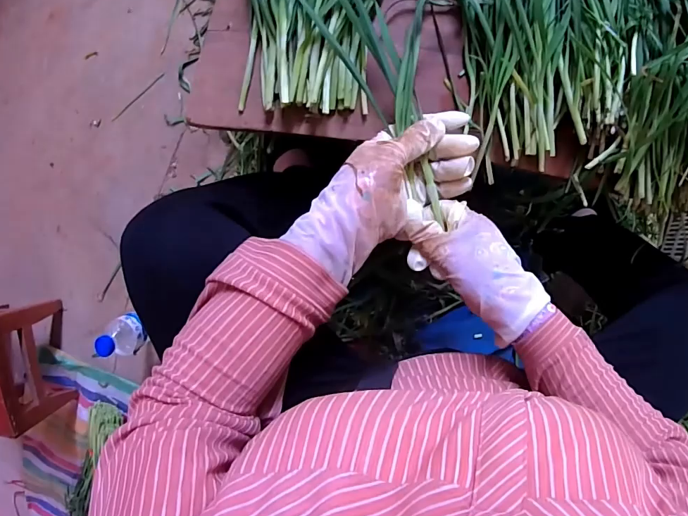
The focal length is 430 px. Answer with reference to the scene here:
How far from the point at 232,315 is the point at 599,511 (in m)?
0.264

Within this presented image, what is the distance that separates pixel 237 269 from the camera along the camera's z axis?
0.320 metres

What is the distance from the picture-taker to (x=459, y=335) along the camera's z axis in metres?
0.569

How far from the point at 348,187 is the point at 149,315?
0.203 m

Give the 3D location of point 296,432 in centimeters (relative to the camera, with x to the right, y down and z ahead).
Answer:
(-2.9, 9.4, 22.2)

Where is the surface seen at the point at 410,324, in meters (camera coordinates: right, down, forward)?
(0.107, 0.106, 0.685)

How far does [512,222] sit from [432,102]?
0.376 m

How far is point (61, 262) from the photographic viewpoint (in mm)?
831

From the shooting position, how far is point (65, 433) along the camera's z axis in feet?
2.818

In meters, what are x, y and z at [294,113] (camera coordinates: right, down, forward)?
(-0.054, -0.146, 0.420)

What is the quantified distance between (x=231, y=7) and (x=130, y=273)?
301mm

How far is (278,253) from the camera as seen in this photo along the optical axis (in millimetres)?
323

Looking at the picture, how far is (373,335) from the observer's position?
713mm

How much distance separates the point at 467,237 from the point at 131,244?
0.288 metres

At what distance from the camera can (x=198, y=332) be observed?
302 millimetres

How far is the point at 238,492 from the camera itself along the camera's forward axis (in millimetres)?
189

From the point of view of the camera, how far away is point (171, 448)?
219 mm
